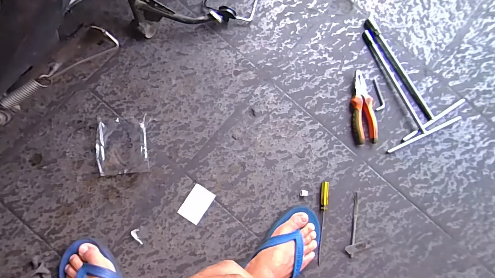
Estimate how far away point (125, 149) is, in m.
0.59
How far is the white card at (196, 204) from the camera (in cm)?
60.7
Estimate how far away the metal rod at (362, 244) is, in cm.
62.8
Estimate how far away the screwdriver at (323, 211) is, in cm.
61.3
